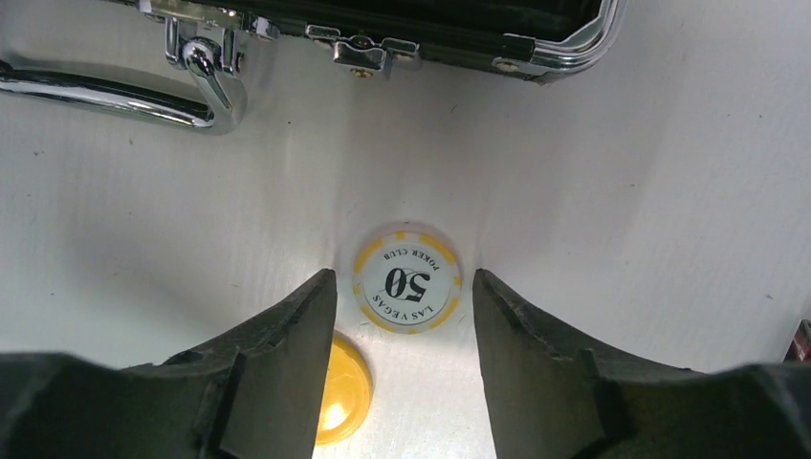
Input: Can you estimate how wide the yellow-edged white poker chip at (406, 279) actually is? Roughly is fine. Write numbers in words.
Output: Four centimetres
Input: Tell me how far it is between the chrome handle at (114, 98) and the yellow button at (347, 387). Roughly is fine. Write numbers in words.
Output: Thirteen centimetres
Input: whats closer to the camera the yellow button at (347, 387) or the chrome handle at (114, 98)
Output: The chrome handle
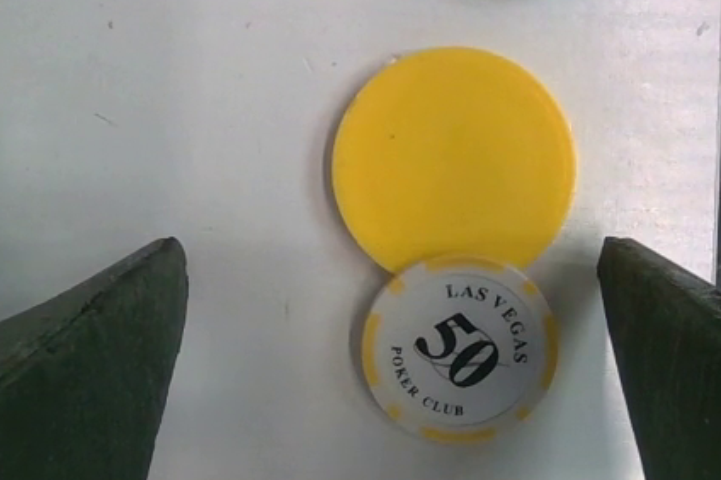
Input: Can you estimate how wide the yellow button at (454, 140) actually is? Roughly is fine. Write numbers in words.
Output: Five centimetres
